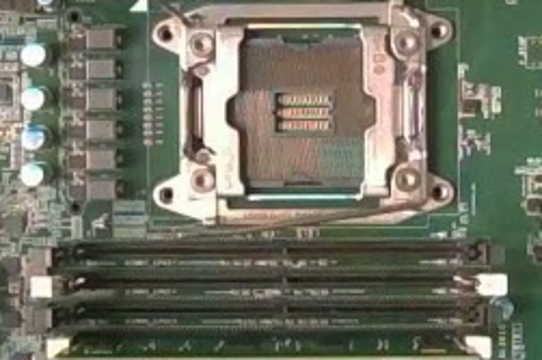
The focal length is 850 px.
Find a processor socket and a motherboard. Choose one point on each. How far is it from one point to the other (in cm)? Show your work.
Processor socket: pixel (301, 93), depth ≈ 29.6 cm
Motherboard: pixel (268, 154), depth ≈ 29.5 cm
Gap across the image ≈ 2.4 cm
Depth gap = 29.6 − 29.5 = 0.1 cm
Total distance = √(gap across the image² + depth gap²) = √(2.4² + 0.1²) = 2.4 cm
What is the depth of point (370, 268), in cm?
29.5
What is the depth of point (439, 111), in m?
0.298
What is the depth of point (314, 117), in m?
0.295
